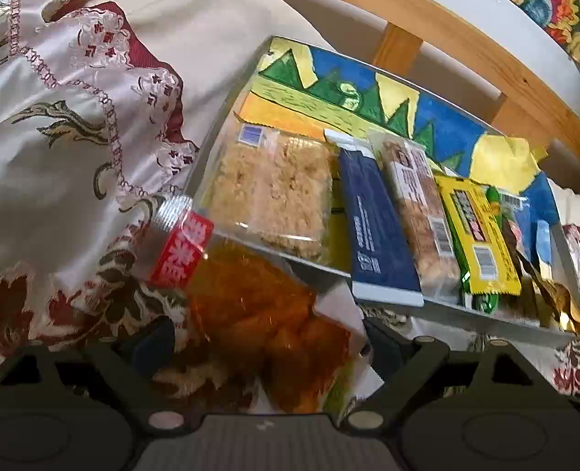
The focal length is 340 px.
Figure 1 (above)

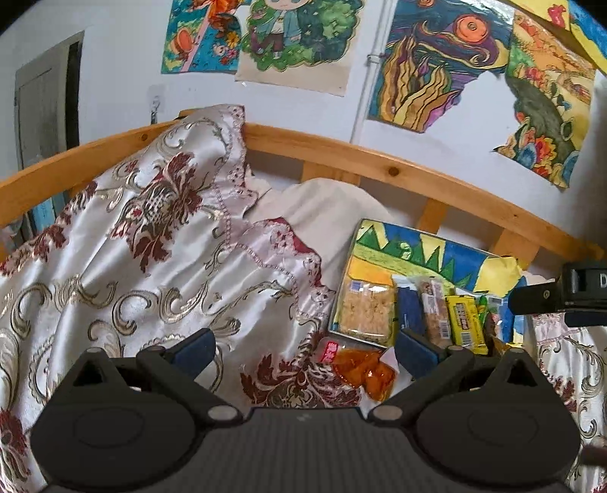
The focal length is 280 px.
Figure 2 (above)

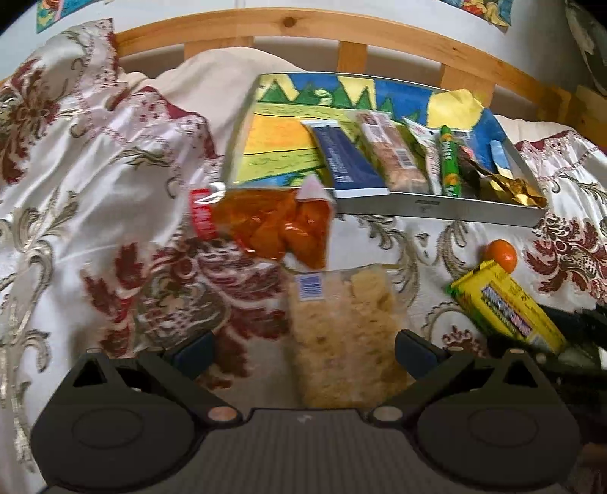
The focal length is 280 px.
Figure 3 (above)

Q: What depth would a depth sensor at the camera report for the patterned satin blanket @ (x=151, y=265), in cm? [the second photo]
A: Around 32.0 cm.
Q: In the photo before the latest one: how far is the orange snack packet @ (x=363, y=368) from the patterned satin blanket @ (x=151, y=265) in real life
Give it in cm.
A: That's roughly 28.9 cm.
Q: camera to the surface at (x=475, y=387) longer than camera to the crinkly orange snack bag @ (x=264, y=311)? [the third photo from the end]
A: no
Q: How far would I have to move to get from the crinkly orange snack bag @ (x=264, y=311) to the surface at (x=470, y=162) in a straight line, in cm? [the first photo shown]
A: Straight line: 30.8 cm.
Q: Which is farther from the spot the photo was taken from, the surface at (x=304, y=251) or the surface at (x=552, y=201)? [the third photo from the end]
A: The surface at (x=552, y=201), it's more distant.
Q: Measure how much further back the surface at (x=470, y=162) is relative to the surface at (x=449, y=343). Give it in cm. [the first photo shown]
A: By about 13.3 cm.
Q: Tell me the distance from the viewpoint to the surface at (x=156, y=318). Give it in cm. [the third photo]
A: 15.4 cm, roughly.
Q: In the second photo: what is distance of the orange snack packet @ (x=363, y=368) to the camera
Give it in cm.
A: The orange snack packet @ (x=363, y=368) sits about 31.2 cm away.
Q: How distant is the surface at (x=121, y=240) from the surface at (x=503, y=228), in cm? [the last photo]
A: Just about 34.7 cm.
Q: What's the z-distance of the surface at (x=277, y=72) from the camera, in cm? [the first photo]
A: Looks like 30.5 cm.
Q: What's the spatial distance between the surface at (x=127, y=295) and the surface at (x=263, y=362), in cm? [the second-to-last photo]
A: Estimated: 17.5 cm.
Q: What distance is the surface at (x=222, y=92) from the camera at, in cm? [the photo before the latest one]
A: The camera is 54.9 cm from the surface at (x=222, y=92).
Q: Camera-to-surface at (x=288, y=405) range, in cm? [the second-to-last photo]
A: Roughly 27.7 cm from the viewpoint.
